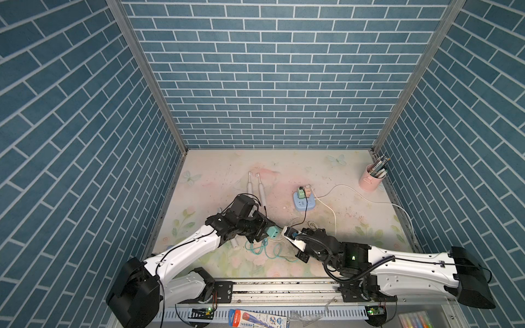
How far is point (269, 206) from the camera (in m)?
0.990
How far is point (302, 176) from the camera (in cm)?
111.6
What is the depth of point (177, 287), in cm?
53.5
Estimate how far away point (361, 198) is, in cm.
102.2
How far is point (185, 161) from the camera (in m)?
1.171
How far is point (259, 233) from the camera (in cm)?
70.7
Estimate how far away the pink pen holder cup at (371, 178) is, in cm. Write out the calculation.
Actual size ≈ 13.3 cm
Edge pixels: (364, 189), (378, 167)
Size in the image = √((378 − 364)² + (189 − 167)²) = 26 px
Focal length ≈ 200 px
Depth = focal length × actual size / size in the image = 200 × 13.3 / 26 = 102.3 cm
